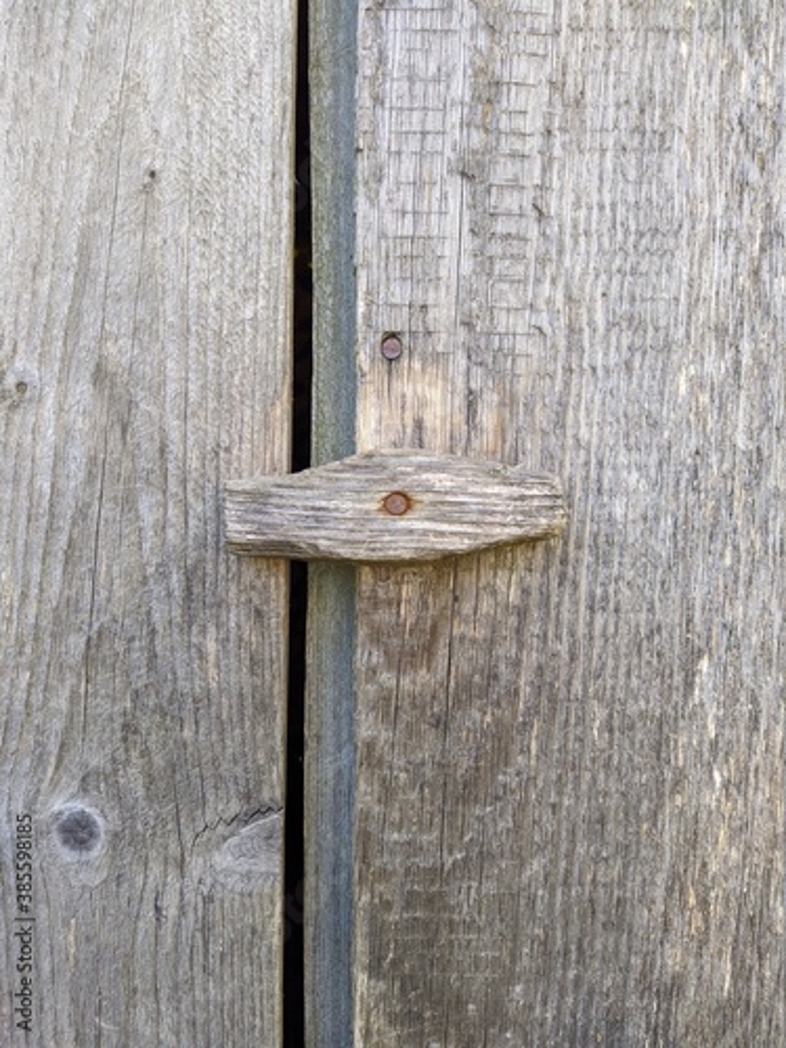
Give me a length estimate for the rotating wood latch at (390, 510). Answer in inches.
5 inches
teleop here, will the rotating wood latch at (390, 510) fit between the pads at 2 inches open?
Yes
